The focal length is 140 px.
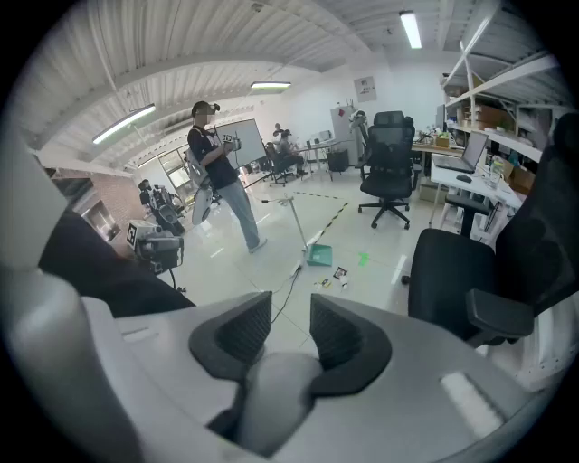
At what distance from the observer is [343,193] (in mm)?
2247

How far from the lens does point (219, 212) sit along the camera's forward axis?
322.7 cm

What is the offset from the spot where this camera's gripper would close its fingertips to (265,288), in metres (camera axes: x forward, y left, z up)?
(1.092, 0.240, -0.498)

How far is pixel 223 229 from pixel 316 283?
2047 millimetres

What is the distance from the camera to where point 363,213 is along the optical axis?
1.657 meters

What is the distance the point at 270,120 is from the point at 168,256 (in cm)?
627.0

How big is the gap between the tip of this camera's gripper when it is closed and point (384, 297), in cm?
109.3

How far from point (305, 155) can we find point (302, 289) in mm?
4275

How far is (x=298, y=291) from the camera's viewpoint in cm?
108.4

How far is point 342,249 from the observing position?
4.304 feet

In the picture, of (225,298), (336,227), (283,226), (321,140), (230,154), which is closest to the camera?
(225,298)

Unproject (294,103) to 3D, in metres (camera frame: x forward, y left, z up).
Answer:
(3.595, -0.082, 4.193)

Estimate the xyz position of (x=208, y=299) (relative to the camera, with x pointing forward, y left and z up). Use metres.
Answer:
(1.224, 0.888, -0.755)

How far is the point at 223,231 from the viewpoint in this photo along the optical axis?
237.0cm

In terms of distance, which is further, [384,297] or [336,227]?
[336,227]

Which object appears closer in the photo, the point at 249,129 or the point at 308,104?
the point at 249,129

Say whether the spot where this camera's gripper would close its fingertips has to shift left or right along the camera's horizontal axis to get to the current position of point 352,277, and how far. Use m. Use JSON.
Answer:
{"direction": "right", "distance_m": 0.510}

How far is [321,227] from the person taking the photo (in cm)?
167.4

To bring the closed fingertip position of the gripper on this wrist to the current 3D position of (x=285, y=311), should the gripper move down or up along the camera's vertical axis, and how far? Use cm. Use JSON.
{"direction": "down", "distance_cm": 59.5}

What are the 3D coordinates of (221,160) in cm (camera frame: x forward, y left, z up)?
(108.4, 64.4, 62.5)

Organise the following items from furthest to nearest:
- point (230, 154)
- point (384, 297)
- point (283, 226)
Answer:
point (230, 154), point (283, 226), point (384, 297)

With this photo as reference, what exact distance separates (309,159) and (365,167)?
2.218 meters

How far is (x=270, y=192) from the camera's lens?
3.303m

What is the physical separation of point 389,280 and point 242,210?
58.38 inches

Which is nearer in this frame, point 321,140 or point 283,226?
point 283,226

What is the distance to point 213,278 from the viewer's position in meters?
1.464

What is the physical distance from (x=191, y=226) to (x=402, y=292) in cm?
427.5
